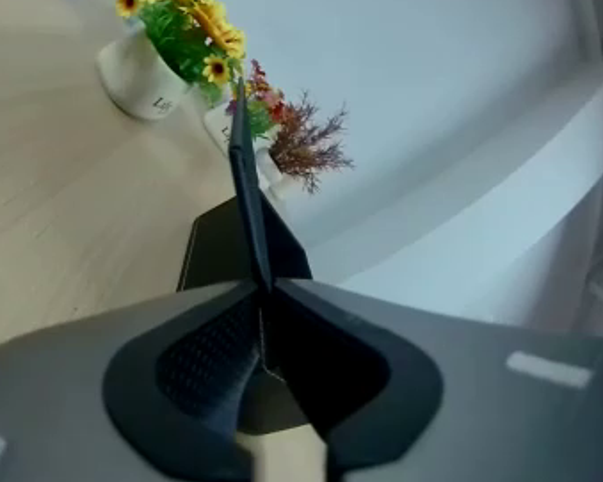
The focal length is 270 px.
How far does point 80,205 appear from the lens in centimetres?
16.0

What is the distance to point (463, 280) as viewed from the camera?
1.176m

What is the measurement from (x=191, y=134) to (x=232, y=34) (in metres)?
0.211

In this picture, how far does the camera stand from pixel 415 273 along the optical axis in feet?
3.527

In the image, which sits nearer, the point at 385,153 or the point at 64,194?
the point at 64,194

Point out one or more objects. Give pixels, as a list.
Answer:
- thin black sheet (251,208)

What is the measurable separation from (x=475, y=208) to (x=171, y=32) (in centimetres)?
111.0

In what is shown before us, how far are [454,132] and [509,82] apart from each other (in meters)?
0.387

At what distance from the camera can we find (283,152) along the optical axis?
0.607 meters

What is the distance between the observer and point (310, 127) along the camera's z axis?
593 millimetres

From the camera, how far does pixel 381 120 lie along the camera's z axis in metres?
0.931

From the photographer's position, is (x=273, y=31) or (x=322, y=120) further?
(x=322, y=120)

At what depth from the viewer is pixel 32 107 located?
12.6 cm

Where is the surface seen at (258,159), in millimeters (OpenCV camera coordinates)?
(-100, -190, 603)

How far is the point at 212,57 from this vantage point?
0.222m

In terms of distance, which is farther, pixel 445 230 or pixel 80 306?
pixel 445 230

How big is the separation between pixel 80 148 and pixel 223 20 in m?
0.225

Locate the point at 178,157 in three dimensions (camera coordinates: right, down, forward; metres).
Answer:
(-0.174, -0.112, 0.341)
